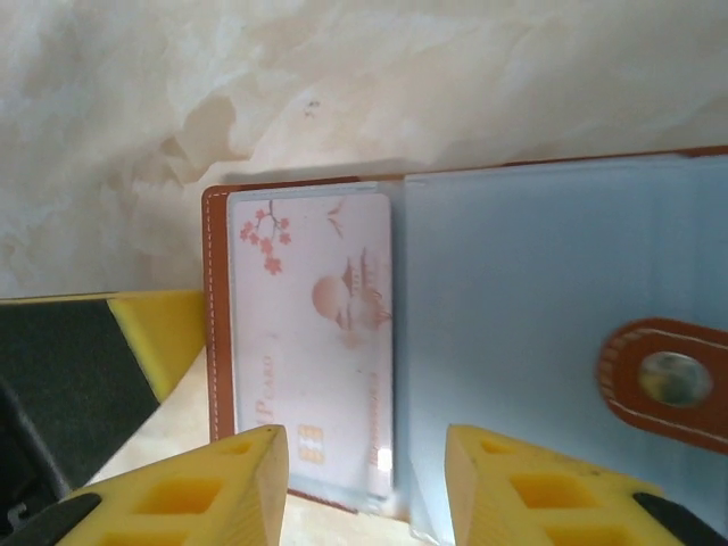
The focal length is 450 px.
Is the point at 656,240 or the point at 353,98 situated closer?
the point at 656,240

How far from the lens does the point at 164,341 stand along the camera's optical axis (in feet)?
0.47

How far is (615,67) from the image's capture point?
10.3 cm

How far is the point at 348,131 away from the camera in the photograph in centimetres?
13.6

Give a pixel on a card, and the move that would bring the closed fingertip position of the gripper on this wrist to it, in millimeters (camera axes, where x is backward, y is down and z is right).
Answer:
(312,340), offset (-39, -17, -16)

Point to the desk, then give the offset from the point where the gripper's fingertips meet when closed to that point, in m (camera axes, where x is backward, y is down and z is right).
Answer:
(455, 80), offset (-0.027, -0.089, 0.024)

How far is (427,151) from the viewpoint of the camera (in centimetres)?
12.6

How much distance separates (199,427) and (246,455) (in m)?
0.12

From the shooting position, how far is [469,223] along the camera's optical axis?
109 mm

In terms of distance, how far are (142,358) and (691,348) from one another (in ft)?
0.46

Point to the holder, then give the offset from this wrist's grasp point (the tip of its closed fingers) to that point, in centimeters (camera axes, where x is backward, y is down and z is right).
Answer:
(214, 340), offset (-5.9, -1.4, -5.2)

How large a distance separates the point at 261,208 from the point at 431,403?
0.08 m

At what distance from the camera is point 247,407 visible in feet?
0.48

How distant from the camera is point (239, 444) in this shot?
0.08 meters

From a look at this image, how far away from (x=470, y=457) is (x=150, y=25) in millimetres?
190

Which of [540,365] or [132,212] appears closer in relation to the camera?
[540,365]

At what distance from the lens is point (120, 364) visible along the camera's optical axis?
0.13 meters

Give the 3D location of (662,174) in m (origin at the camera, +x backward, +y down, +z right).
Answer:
(-0.090, -0.021, 0.061)

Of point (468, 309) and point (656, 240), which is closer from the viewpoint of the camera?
point (656, 240)

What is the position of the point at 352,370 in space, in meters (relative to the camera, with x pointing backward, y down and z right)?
(-0.127, 0.026, -0.003)
